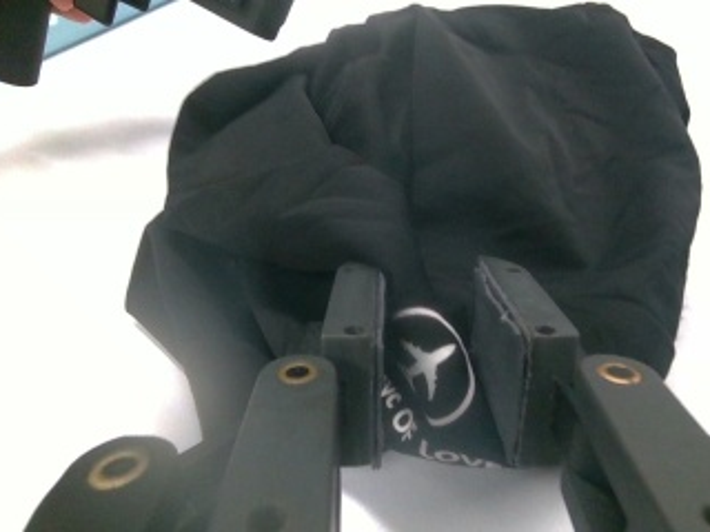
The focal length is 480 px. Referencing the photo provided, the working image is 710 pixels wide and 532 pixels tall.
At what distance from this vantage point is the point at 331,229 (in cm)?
12.7

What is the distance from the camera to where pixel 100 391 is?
0.574 feet

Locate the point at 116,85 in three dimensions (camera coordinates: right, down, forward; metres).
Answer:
(-0.152, -0.116, 0.316)

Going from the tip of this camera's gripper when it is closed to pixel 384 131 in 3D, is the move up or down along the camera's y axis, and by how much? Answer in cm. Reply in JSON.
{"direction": "up", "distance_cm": 5.2}

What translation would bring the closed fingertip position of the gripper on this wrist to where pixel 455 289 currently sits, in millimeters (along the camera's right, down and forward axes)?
(12, 0, 19)

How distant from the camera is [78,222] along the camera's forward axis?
23.5cm

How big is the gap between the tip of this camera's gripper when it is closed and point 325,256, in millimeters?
30

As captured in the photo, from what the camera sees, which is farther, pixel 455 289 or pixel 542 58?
pixel 542 58

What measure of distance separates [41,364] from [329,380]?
165 millimetres

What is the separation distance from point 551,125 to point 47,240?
22.3 centimetres

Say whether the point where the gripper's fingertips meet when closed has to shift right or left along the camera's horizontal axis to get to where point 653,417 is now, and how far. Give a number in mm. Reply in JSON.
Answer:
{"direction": "right", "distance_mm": 21}

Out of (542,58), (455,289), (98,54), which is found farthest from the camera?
(98,54)

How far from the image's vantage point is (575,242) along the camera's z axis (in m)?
0.14

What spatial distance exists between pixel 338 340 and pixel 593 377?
1.47 inches

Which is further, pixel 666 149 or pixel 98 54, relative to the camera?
pixel 98 54

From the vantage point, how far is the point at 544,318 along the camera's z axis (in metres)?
0.08

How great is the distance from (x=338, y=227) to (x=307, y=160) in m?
0.04

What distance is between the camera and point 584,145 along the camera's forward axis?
0.16 metres

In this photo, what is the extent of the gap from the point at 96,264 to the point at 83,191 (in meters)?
0.06

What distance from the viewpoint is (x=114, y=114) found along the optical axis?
0.29 m

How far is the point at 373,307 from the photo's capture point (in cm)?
8.5

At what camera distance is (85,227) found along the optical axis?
0.762 ft

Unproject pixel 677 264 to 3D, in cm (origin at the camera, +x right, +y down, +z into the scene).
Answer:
(8.9, 0.0, 12.7)

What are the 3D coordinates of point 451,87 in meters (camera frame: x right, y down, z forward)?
(0.033, -0.060, 0.160)

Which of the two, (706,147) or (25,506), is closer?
(25,506)

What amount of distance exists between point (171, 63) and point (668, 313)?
321 mm

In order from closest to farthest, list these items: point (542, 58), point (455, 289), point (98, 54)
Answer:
1. point (455, 289)
2. point (542, 58)
3. point (98, 54)
